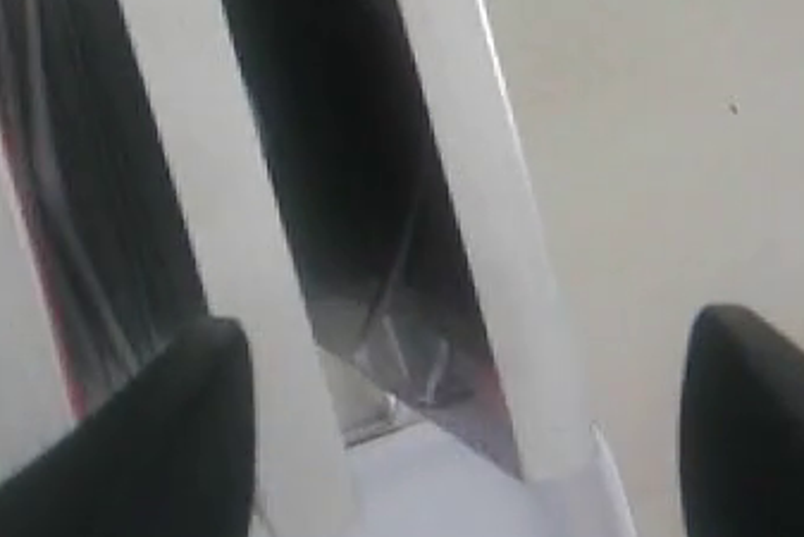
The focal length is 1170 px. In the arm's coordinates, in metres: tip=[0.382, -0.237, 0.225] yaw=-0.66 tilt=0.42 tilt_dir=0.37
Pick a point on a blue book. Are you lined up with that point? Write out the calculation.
Blue book: pixel (180, 94)
Spot straight below the gripper: (297, 241)
Gap right in the image ≈ -0.031 m
Gap up in the image ≈ 0.037 m
Image right, in the arm's axes = (cos(yaw), sin(yaw)) = (cos(-0.66), sin(-0.66)) = (0.790, -0.613)
Image up, in the arm's axes = (-sin(yaw), cos(yaw)) = (0.613, 0.790)
Move = gap right × image right + gap up × image up = -0.031 × (0.790, -0.613) + 0.037 × (0.613, 0.790) = (-0.002, 0.048) m
New position = tip + move = (0.382, -0.237) + (-0.002, 0.048) = (0.380, -0.189) m
Length of the move = √((-0.002)² + 0.048²) = 0.048 m
Lined up (within 0.02 m)? 0.048 ≥ 0.02, so no
